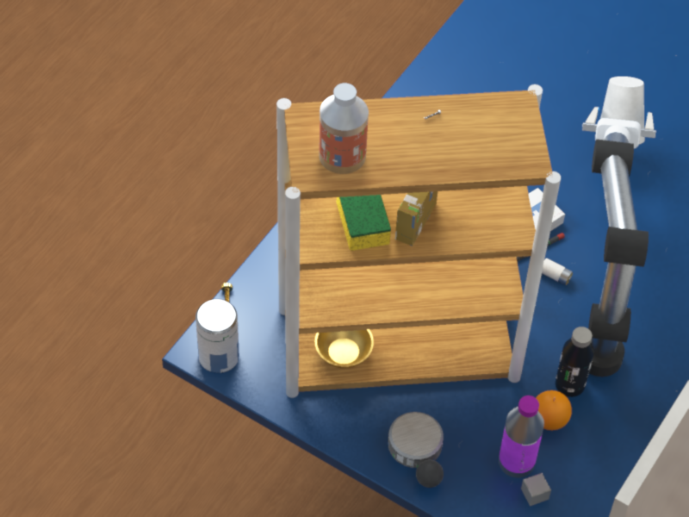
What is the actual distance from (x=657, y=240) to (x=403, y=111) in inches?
28.33

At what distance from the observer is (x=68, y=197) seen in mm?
3868

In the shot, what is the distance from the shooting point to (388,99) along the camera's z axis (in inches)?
98.71

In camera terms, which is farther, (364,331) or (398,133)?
(364,331)

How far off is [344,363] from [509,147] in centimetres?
54.9

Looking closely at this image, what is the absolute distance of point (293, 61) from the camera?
411.7 centimetres

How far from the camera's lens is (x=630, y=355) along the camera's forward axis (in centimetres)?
288.7

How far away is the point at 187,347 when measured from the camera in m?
2.874

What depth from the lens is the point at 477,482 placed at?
274.4 centimetres

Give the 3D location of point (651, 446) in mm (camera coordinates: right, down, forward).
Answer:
(416, 255, 2390)

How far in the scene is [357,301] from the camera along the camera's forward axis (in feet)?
8.899

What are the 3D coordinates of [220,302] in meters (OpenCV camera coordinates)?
(-0.196, 0.069, 2.781)

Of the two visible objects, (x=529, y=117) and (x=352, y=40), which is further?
(x=352, y=40)

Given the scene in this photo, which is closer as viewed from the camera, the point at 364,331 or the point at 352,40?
the point at 364,331

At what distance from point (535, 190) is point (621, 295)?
1.242 feet

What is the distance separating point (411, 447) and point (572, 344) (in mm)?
298

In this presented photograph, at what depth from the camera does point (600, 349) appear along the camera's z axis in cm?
282.2

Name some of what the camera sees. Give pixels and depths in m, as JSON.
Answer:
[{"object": "sponge", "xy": [364, 221], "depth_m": 2.543}, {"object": "can", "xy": [217, 335], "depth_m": 2.754}]
